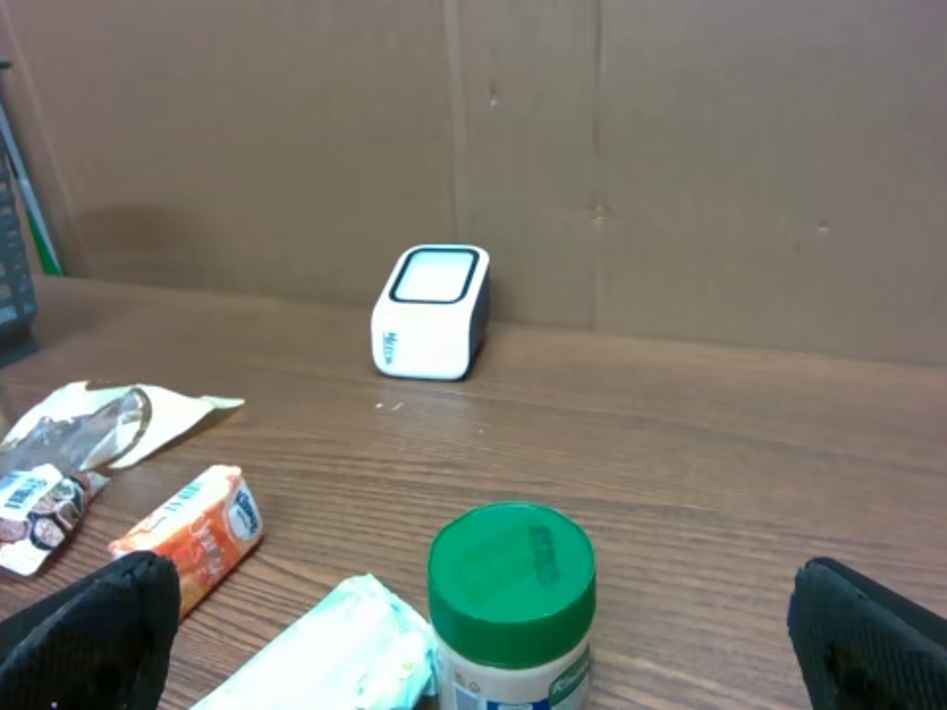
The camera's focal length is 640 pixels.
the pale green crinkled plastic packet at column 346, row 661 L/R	left
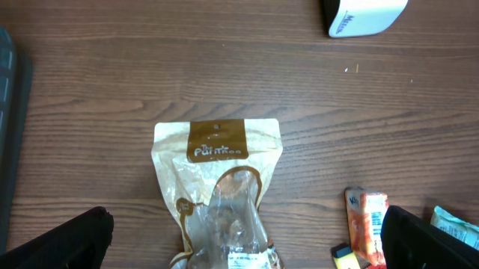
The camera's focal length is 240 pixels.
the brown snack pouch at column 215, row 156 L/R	left
